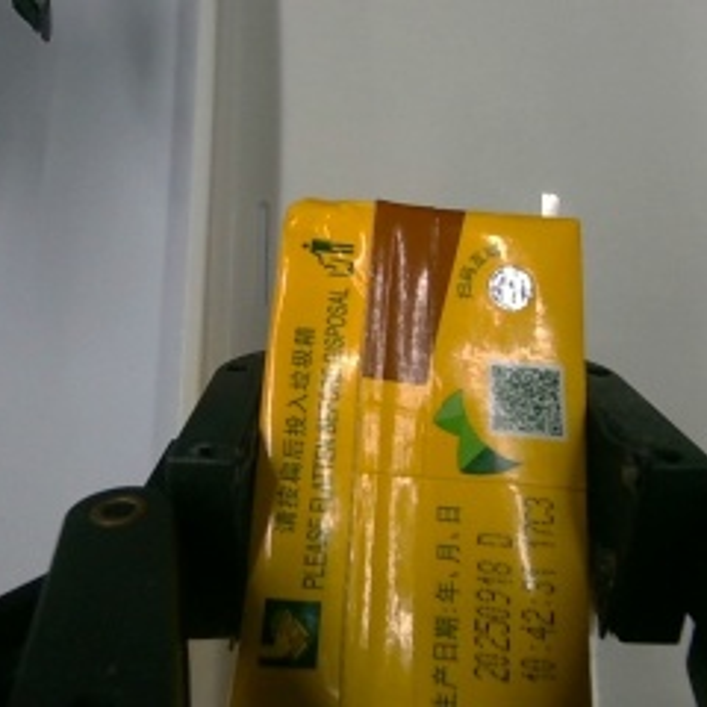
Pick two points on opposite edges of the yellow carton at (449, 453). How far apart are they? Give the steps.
Actual span ≈ 4.1 cm
Edges: (263, 453), (584, 453)
Span in pixels = 584 − 263 = 321 px
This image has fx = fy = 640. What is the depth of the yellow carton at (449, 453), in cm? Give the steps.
Depth = focal length × actual span ÷ span in pixels = 640 × 4.1 ÷ 321 = 8.2 cm
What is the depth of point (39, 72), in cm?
21.6
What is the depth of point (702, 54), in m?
0.216
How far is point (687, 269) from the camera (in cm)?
19.6
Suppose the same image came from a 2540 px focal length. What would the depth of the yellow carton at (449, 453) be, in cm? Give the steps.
Depth = focal length × actual span ÷ span in pixels = 2540 × 4.1 ÷ 321 = 32.4 cm
